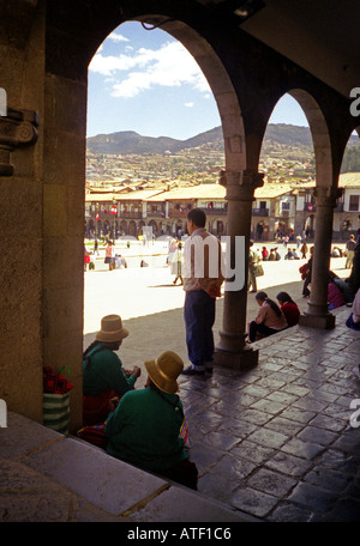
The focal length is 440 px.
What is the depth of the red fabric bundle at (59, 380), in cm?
284.6
